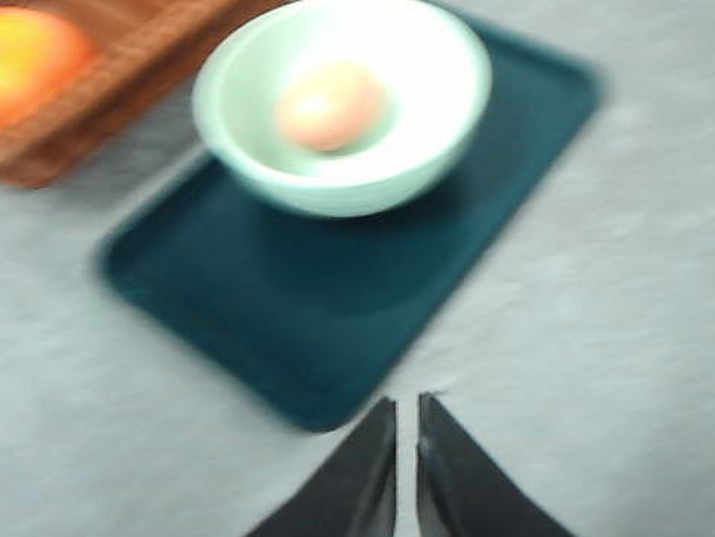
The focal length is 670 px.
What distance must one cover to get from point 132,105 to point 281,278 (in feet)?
0.477

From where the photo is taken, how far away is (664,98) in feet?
1.247

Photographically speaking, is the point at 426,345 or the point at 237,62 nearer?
the point at 426,345

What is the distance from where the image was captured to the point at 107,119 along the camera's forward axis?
1.244 feet

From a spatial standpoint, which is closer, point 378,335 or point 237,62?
point 378,335

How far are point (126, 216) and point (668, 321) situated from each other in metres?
0.281

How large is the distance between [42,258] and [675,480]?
1.045 feet

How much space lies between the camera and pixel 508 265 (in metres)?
0.328

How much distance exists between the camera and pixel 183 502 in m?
0.282

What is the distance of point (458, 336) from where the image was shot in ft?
1.017

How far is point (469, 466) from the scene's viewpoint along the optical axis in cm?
9.5

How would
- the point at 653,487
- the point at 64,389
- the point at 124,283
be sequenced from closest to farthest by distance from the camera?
the point at 653,487
the point at 64,389
the point at 124,283

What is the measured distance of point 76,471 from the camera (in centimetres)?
29.4

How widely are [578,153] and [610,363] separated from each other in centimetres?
12.7

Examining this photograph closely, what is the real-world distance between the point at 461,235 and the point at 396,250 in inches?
1.34

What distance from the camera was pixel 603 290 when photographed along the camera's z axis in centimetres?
31.5

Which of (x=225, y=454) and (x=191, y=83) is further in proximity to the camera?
(x=191, y=83)

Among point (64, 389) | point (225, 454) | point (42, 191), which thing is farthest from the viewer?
point (42, 191)

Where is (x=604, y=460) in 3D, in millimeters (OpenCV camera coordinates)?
(103, 80, 273)

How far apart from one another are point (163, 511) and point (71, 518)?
0.037 m

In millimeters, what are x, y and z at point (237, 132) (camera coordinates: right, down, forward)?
(-60, -68, 336)

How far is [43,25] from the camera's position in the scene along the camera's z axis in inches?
14.58

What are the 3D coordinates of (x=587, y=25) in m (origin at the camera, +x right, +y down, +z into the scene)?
(0.148, -0.156, 0.420)
